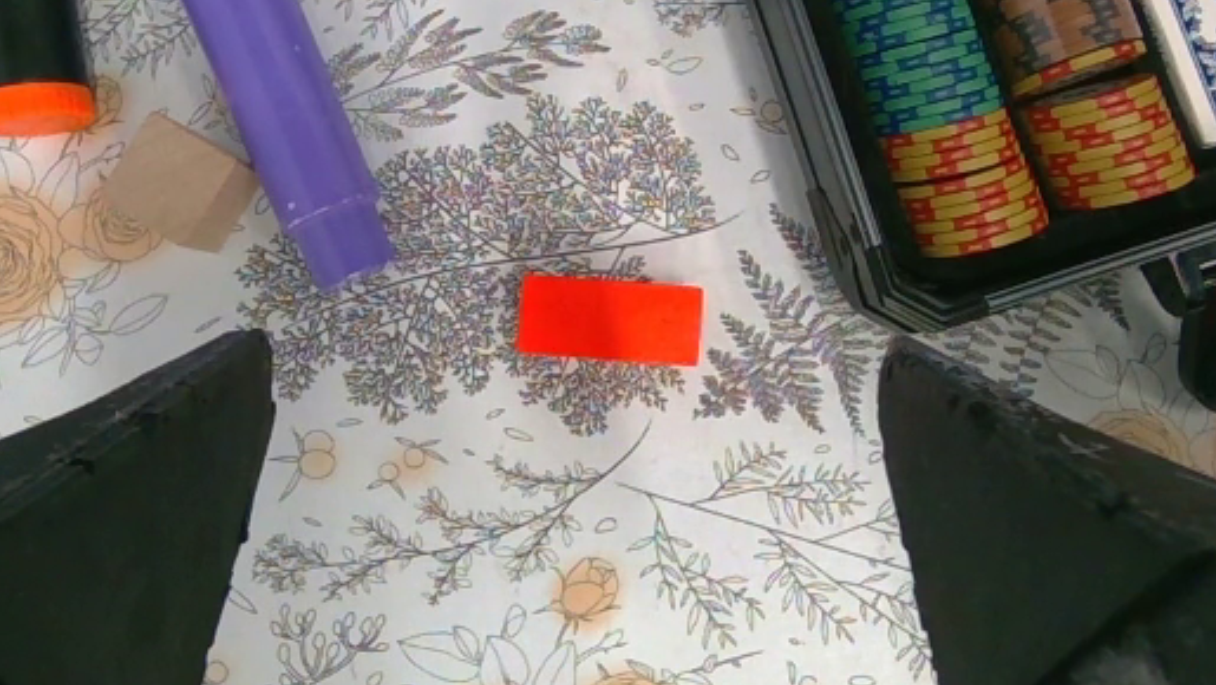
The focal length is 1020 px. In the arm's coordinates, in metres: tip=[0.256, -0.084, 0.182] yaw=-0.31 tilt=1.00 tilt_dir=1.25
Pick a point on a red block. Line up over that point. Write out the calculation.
Red block: pixel (593, 320)
Where the gripper would land: (564, 357)
Offset right in the image ≈ 0.009 m
Offset up in the image ≈ 0.011 m
Image right, in the arm's axes = (cos(yaw), sin(yaw)) = (cos(-0.31), sin(-0.31)) = (0.952, -0.305)
Image up, in the arm's axes = (-sin(yaw), cos(yaw)) = (0.305, 0.952)
Move = offset right × image right + offset up × image up = 0.009 × (0.952, -0.305) + 0.011 × (0.305, 0.952) = (0.012, 0.008) m
Goal = tip + move = (0.256, -0.084) + (0.012, 0.008) = (0.268, -0.076) m
Distance to move = √(0.012² + 0.008²) = 0.014 m
Lined up before the move (within 0.02 m)? 0.014 < 0.02, so yes
